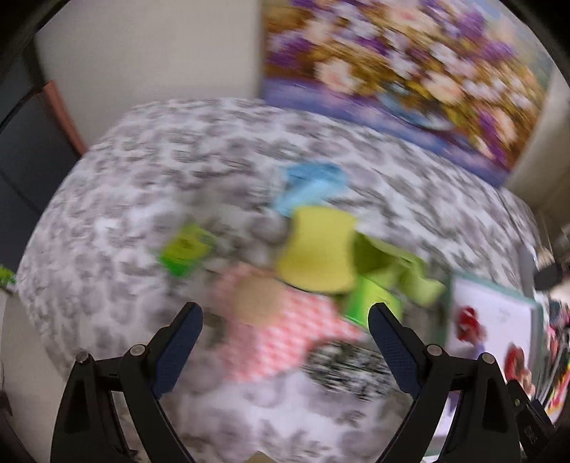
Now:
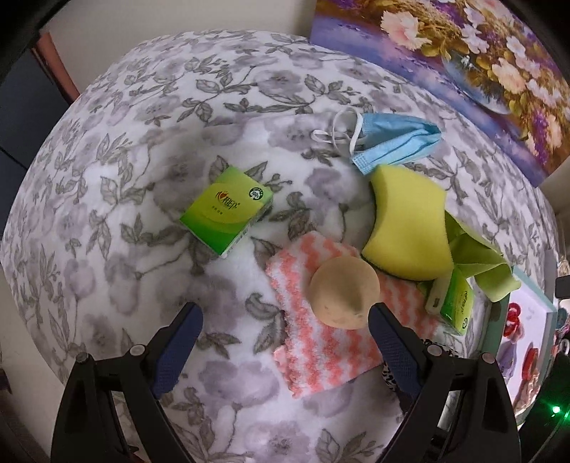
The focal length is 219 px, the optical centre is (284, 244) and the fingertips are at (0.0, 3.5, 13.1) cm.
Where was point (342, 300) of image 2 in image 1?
[252, 309]
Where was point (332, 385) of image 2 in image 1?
[259, 376]
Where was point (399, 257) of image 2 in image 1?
[307, 276]
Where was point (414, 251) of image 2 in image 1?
[320, 270]
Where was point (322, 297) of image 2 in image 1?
[238, 304]
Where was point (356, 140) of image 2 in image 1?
[282, 191]
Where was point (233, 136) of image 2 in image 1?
[197, 198]
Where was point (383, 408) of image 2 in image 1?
[318, 406]
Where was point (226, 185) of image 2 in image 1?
[187, 234]
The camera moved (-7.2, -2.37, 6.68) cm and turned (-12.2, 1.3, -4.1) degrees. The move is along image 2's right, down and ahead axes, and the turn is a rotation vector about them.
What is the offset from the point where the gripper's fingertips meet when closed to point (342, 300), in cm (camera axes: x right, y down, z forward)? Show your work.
Match in image 1: (252, 309)
Lens distortion: small
Without the rotation = (252, 309) rotated by (12.2, -1.3, 4.1) degrees = (245, 258)
Parallax in x = 245 - 342 = -97 px
Pixels from centre = 245 - 284 = -39 px
Depth = (focal length * move right - pixels from centre * move ahead) / parallax = (219 * (-7.2) - (-39) * 6.68) / (-97) = (-1576.8 - (-260.52)) / (-97) = -1316.28 / (-97) = 13.6 cm
Right of the camera ≈ 3.8 cm
Down from the camera ≈ 3.7 cm
From the fingertips = (right, down, depth) - fingertips = (3.8, 3.7, 13.6) - (0.0, 3.5, 13.1) = (3.8, 0.2, 0.5) cm
Between the fingers? maybe
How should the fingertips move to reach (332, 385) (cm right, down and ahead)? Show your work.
Match in image 1: (259, 376)
Lens distortion: too large to triangulate
Depth ≈ 13.8 cm
Right of the camera ≈ 3.7 cm
Down from the camera ≈ 10.6 cm
From the fingertips = (right, down, depth) - fingertips = (3.7, 10.6, 13.8) - (0.0, 3.5, 13.1) = (3.7, 7.1, 0.7) cm
Between the fingers? no
